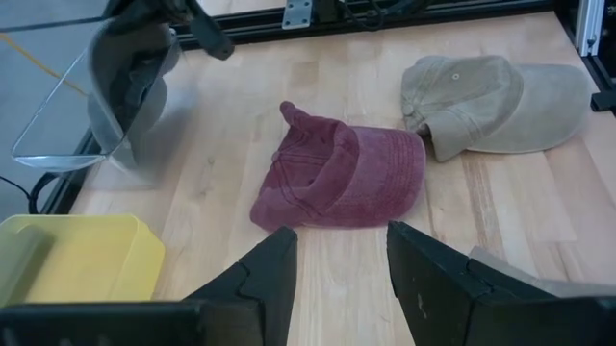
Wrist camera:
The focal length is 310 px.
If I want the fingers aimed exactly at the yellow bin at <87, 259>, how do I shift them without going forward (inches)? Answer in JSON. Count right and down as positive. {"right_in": -11.7, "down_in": 7.0}
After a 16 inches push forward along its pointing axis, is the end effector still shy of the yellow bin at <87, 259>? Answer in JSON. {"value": false}
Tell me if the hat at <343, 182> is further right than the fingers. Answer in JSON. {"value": true}
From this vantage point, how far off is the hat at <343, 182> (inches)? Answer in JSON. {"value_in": 13.4}
